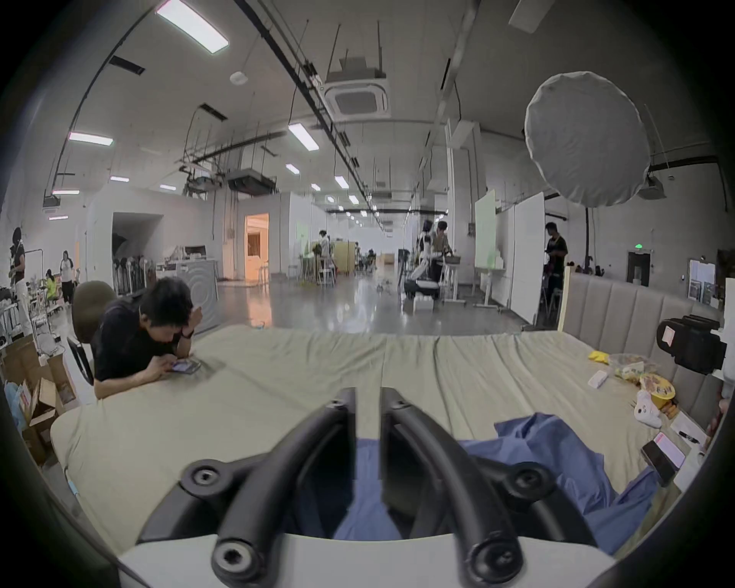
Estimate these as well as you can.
Prompt: Guess how far the spot at pixel <284, 216> is from the lens. Answer in metres. Answer in a sentence.
Response: The z-distance from the camera to the spot at pixel <284, 216> is 6.52 meters.

Prompt: farther from camera: the spot at pixel <467, 308> than the spot at pixel <389, 271>? Answer yes or no.
Response: No

Prompt: Need the closer of the spot at pixel <458, 239> and the spot at pixel <337, 253> to the camera. Answer in a sentence.
Response: Between the spot at pixel <458, 239> and the spot at pixel <337, 253>, the one that comes first in depth is the spot at pixel <458, 239>.

Prompt: Work out how far the spot at pixel <267, 282> is from the camera's viewpoint. Answer in metres. Answer in a sentence.
Response: The spot at pixel <267, 282> lies at roughly 6.11 meters from the camera.

